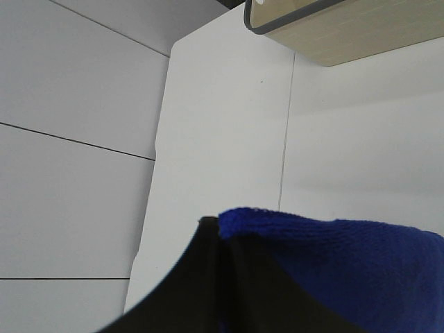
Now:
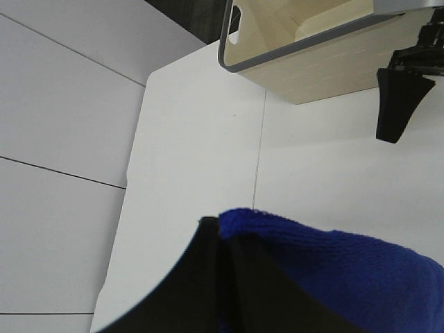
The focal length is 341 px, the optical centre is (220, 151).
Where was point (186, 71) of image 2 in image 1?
[210, 38]
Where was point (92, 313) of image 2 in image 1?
[128, 279]
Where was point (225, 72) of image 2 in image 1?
[251, 35]
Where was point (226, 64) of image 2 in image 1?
[252, 25]
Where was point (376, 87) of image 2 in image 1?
[416, 43]
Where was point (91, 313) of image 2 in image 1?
[127, 279]
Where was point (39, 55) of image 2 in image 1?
[64, 29]
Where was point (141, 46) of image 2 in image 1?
[164, 14]
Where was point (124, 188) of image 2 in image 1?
[153, 159]
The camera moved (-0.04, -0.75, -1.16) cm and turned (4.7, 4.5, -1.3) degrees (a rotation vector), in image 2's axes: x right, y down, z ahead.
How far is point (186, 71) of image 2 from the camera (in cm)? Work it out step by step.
In image 1: (210, 38)
Lens distortion: small
With the camera's turn undone = (210, 38) rotated by (-4.7, -4.5, 1.3) degrees = (186, 67)
Disparity in y = 67 - 71 = -4 px, too small to triangulate
Depth ≈ 112.8 cm
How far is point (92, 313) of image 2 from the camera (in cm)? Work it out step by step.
In image 1: (128, 279)
Lens distortion: small
With the camera's turn undone = (128, 279) rotated by (-4.7, -4.5, 1.3) degrees = (91, 313)
Disparity in x = 91 - 92 = -1 px, too small to triangulate
Depth ≈ 108.1 cm
